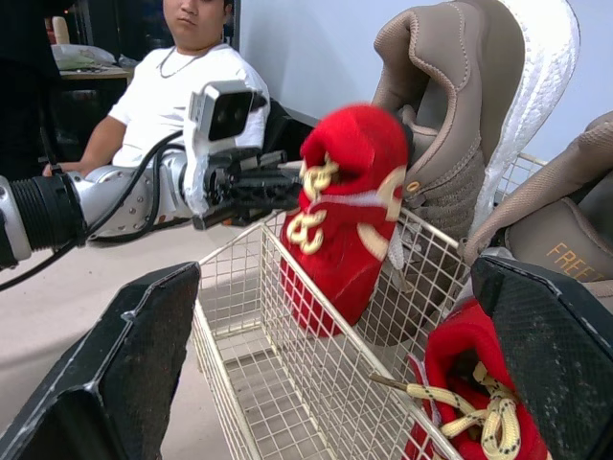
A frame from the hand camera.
range to the spot at pixel (154, 425) (meters): 0.072
camera distance the spot at pixel (196, 105) minus the spot at pixel (506, 325) (meters): 0.190
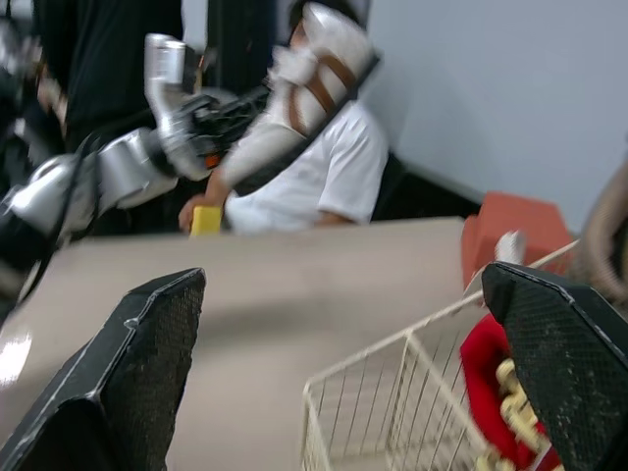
range to the spot at pixel (281, 162) (meters): 0.314
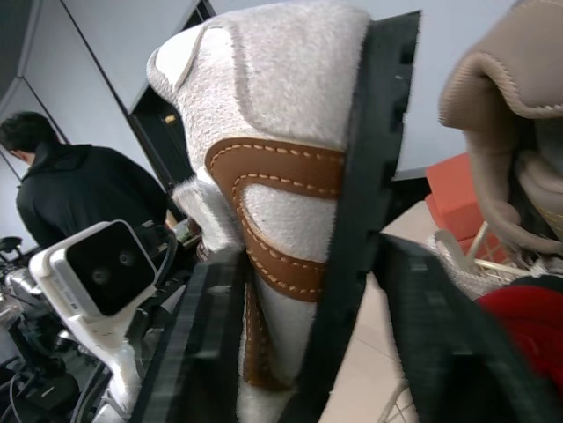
range to the spot at pixel (265, 125) (meters): 0.073
